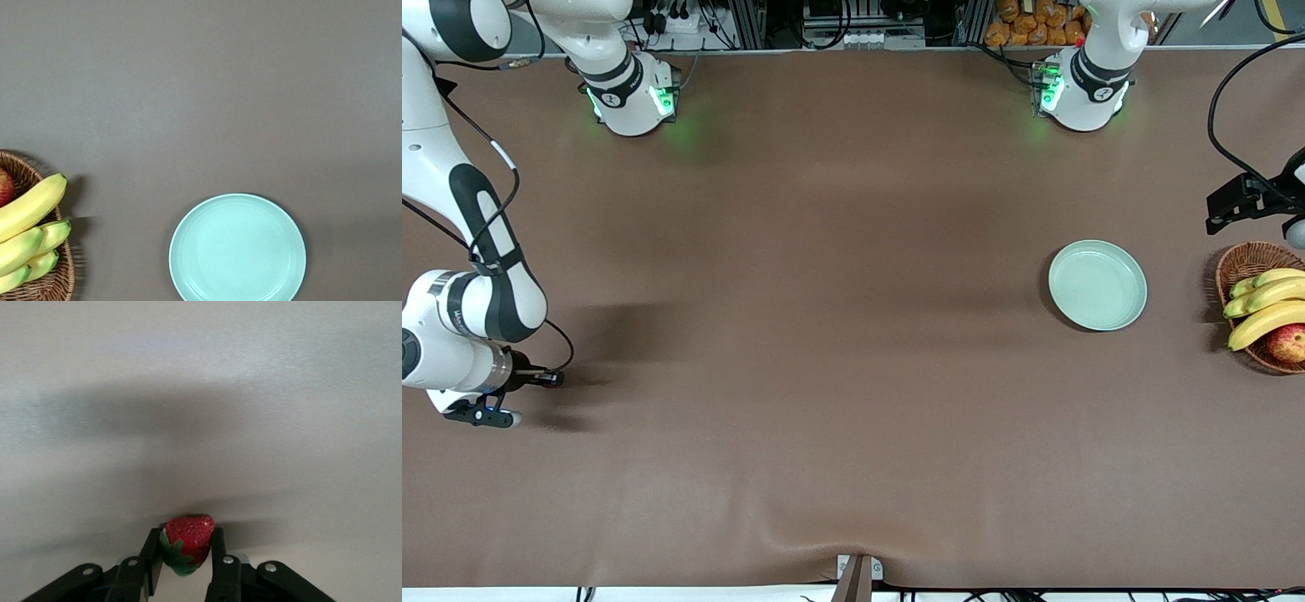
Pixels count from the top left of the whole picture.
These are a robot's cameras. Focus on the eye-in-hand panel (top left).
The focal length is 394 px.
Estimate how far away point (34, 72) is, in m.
0.55
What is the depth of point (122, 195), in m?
0.58
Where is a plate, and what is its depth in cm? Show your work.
Position in the image: (237, 259)
Edges: (168, 259), (306, 259)
Apparent size = 306 - 168 = 138 px
True size ≈ 20.1 cm
Distance = focal length × true size / apparent size = 394 × 20.1 / 138 = 57.4 cm
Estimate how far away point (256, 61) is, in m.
0.54
